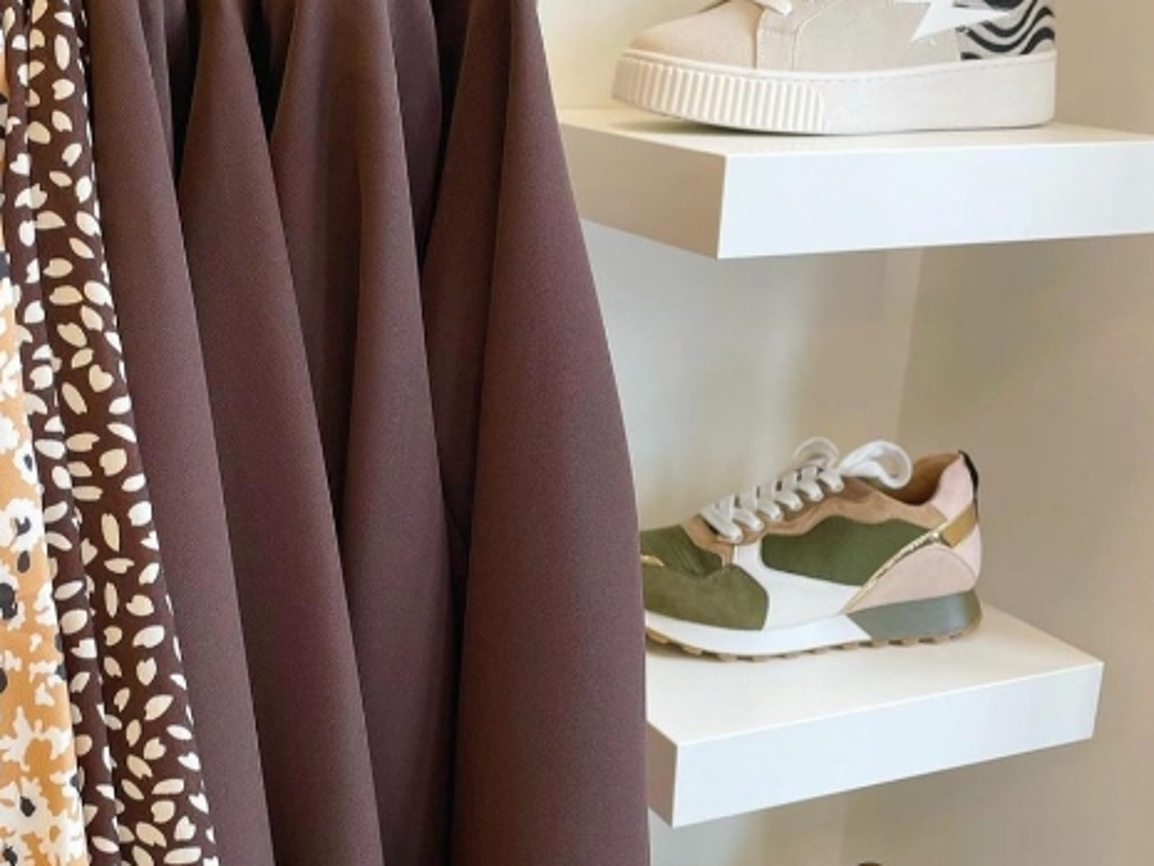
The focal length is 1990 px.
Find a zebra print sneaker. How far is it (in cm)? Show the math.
Location: (869, 33)
Endpoints: (616, 78), (1053, 3)
Size in pixels = sqrt((1053 - 616)**2 + (78 - 3)**2) = 443 px
True size ~ 26.9 cm
Depth = focal length * true size / size in pixels = 1990 * 26.9 / 443 = 120.8 cm
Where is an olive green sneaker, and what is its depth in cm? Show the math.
Location: (822, 557)
Endpoints: (644, 596), (979, 524)
Size in pixels = sqrt((979 - 644)**2 + (596 - 524)**2) = 343 px
True size ~ 23.2 cm
Depth = focal length * true size / size in pixels = 1990 * 23.2 / 343 = 134.6 cm
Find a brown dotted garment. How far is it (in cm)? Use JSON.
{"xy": [152, 790], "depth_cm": 78.6}
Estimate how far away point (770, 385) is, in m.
1.572
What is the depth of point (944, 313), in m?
1.584
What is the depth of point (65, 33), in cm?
77.6
